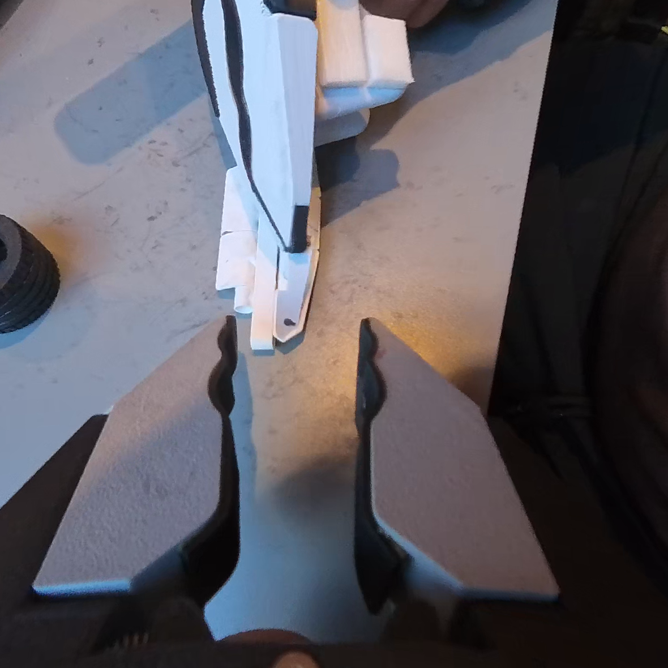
**Question:** How far into the scene is pixel (317, 436), counting from the camera?
(a) 8.5 cm (b) 28.1 cm (c) 15.5 cm
**Answer:** (c) 15.5 cm

**Question:** What's the distance to pixel (602, 467) from the camera position?
(a) 16.7 cm (b) 25.3 cm
**Answer:** (b) 25.3 cm

**Question:** depth from camera for pixel (178, 353)
(a) 6.3 cm (b) 3.6 cm (c) 18.9 cm (d) 10.9 cm
**Answer:** (d) 10.9 cm

**Question:** I want to know how far pixel (446, 313) is from the camera.
(a) 134.9 cm (b) 67.7 cm (c) 34.0 cm (d) 17.1 cm
**Answer:** (d) 17.1 cm

**Question:** In this photo, does pixel (482, 310) lie less than 40 cm from the point the shot was taken from?
(a) No (b) Yes
**Answer:** (b) Yes

**Question:** How far from the camera would you say pixel (152, 20) is?
(a) 14.8 cm (b) 23.7 cm
**Answer:** (b) 23.7 cm

**Question:** Measure pixel (602, 467) to pixel (228, 345), straight line.
(a) 22.8 cm (b) 11.7 cm
**Answer:** (a) 22.8 cm

